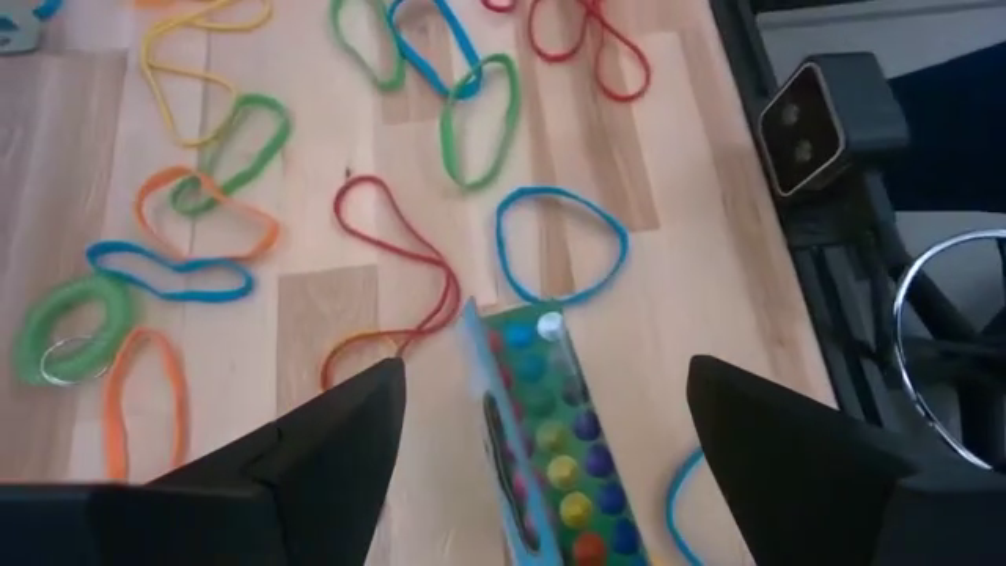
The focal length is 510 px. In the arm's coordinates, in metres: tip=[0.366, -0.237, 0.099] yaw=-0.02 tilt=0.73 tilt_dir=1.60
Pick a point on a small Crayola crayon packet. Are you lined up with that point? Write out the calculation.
Small Crayola crayon packet: pixel (541, 456)
Spot straight below the gripper: (552, 383)
Offset right in the image ≈ -0.003 m
Offset up in the image ≈ -0.016 m
Image right, in the arm's axes = (cos(yaw), sin(yaw)) = (cos(-0.02), sin(-0.02)) = (1.000, -0.020)
Image up, in the arm's axes = (-sin(yaw), cos(yaw)) = (0.020, 1.000)
Move = offset right × image right + offset up × image up = -0.003 × (1.000, -0.020) + (-0.016) × (0.020, 1.000) = (-0.003, -0.016) m
Goal = tip + move = (0.366, -0.237) + (-0.003, -0.016) = (0.363, -0.253) m
Length of the move = √((-0.003)² + (-0.016)²) = 0.016 m
Lined up (within 0.02 m)? 0.016 < 0.02, so yes
